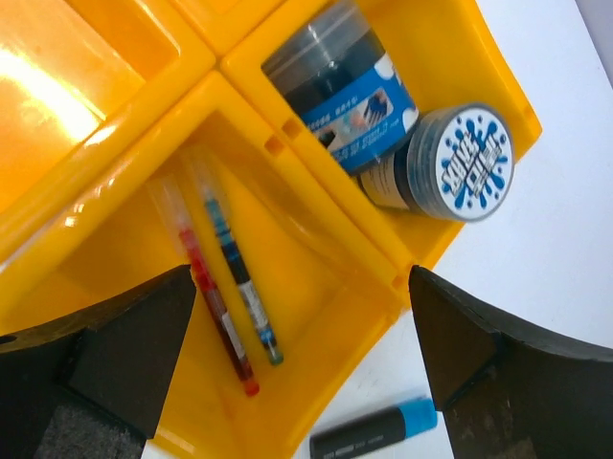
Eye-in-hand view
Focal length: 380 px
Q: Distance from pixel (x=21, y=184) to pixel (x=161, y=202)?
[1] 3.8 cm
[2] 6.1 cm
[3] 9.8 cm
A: [2] 6.1 cm
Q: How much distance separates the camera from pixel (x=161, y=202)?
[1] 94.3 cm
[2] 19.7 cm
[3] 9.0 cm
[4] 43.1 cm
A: [2] 19.7 cm
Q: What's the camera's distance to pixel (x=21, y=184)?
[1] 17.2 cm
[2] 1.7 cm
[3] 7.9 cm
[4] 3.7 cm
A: [1] 17.2 cm
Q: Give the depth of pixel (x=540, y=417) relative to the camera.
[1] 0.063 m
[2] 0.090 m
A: [1] 0.063 m
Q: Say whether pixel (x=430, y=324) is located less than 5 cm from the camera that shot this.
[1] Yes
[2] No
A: [2] No
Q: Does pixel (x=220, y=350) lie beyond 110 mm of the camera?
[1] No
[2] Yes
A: [2] Yes
